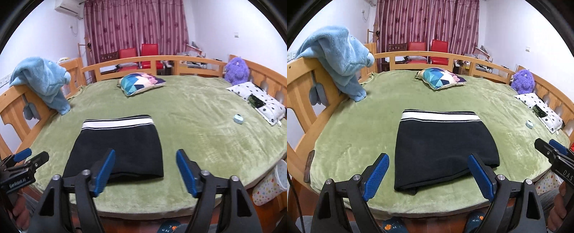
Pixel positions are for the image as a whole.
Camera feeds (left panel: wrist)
- the spot at pixel x=80, y=113 camera distance: 66 centimeters.
- the spot at pixel x=62, y=136 camera distance: 47 centimeters.
- the spot at pixel x=153, y=205 camera distance: 23 centimeters.
- the spot at pixel x=212, y=129 camera distance: 44 centimeters.
